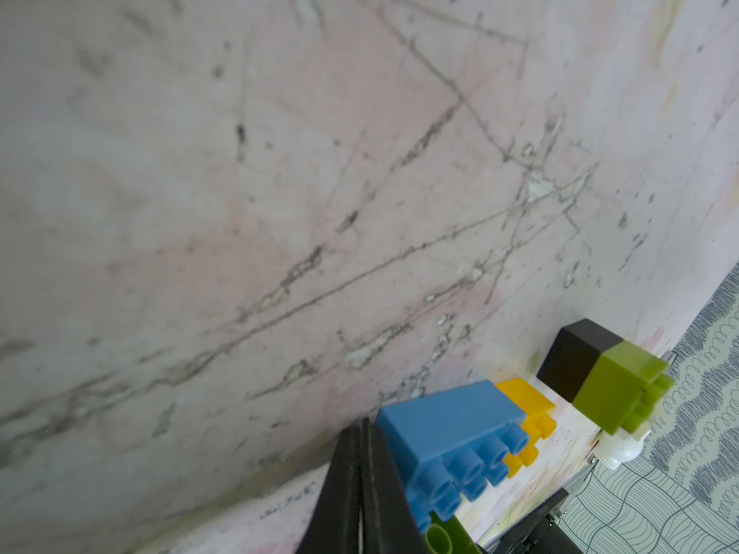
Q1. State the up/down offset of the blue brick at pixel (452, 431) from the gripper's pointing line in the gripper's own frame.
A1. up 0.2 centimeters

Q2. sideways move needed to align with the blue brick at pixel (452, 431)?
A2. right 2.9 centimeters

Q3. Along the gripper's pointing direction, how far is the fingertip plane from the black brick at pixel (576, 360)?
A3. approximately 5.6 centimeters

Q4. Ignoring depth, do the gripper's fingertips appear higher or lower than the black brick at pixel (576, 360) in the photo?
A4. lower

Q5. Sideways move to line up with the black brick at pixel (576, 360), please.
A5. right 10.7 centimeters

